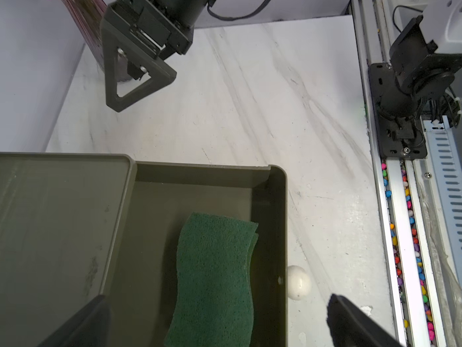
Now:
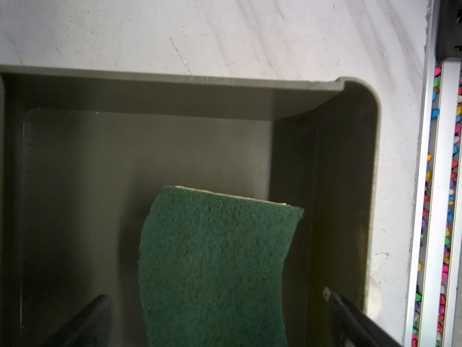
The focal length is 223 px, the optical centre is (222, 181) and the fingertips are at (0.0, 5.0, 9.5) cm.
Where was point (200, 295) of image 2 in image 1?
[205, 263]
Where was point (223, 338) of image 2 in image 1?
[216, 287]
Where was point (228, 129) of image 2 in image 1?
[228, 192]
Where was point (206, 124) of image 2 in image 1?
[216, 190]
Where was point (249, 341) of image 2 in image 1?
[229, 290]
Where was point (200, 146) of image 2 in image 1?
[212, 201]
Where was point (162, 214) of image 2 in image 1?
[190, 224]
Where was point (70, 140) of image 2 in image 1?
[145, 196]
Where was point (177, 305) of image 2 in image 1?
[194, 268]
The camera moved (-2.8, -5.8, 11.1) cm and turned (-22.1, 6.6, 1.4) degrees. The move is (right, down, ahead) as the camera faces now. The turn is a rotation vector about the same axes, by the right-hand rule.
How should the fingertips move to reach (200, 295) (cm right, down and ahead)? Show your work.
In image 1: (205, 263)
Lens distortion: small
Without the rotation = (205, 263) rotated by (22.1, -6.6, -1.4) degrees = (181, 175)
Shift in y = 175 - 295 = -120 px
Pixels from centre = 175 - 181 = -6 px
Depth = (focal length * move down - pixels from centre * move ahead) / shift = (223 * (-5.8) - (-6) * 11.1) / (-120) = (-1293.4 - (-66.6)) / (-120) = -1226.8 / (-120) = 10.2 cm
Right of the camera ≈ -1.0 cm
Down from the camera ≈ 4.9 cm
Offset = (right, down, depth) - fingertips = (-1.0, 4.9, 10.2) - (0.0, 5.0, 9.5) = (-1.0, -0.1, 0.7) cm
Is that point where the fingertips would close? maybe
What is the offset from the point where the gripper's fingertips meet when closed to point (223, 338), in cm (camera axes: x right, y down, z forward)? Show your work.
In image 1: (216, 287)
Lens distortion: small
Without the rotation = (216, 287) rotated by (22.1, -6.6, -1.4) degrees = (193, 195)
Shift in y = 195 - 338 = -143 px
Pixels from centre = 195 - 181 = 14 px
Depth = (focal length * move down - pixels from centre * move ahead) / shift = (223 * (-5.8) - 14 * 11.1) / (-143) = (-1293.4 - 155.4) / (-143) = -1448.8 / (-143) = 10.1 cm
Right of the camera ≈ 0.1 cm
Down from the camera ≈ 6.6 cm
Offset = (right, down, depth) - fingertips = (0.1, 6.6, 10.1) - (0.0, 5.0, 9.5) = (0.1, 1.6, 0.6) cm
Is that point where the fingertips would close? maybe
